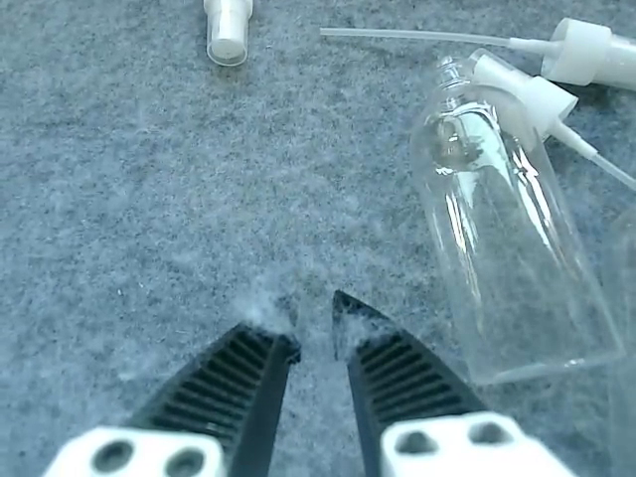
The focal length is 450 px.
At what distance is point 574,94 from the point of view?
7.22 inches

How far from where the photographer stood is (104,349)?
165 mm

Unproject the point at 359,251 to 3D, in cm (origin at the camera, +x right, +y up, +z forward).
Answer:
(1.6, -0.5, 16.9)

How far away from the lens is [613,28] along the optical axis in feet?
0.64

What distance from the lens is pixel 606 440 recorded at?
5.49 inches

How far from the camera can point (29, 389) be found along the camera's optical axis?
16.3cm

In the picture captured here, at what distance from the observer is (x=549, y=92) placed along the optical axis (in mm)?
162

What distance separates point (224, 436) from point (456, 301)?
9.9cm

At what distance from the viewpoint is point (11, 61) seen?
0.22 meters

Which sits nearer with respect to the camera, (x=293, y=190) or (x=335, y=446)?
(x=335, y=446)

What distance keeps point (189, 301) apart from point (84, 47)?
144 mm

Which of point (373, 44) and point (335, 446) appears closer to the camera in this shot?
point (335, 446)

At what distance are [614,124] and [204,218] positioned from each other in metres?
0.17

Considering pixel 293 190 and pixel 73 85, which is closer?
pixel 293 190

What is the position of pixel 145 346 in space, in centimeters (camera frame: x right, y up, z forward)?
(-6.3, -4.0, 16.4)

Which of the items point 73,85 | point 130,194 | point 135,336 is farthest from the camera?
point 73,85

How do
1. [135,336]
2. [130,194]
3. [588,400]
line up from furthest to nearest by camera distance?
[130,194] → [135,336] → [588,400]

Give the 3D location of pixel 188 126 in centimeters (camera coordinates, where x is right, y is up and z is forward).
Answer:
(-5.7, 4.9, 19.7)

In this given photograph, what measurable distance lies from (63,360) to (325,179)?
0.393 ft

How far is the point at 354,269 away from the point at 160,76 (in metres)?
0.13

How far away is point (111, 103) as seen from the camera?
20.6cm

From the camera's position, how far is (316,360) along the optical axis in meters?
0.16

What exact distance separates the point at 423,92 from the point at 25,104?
0.18 m
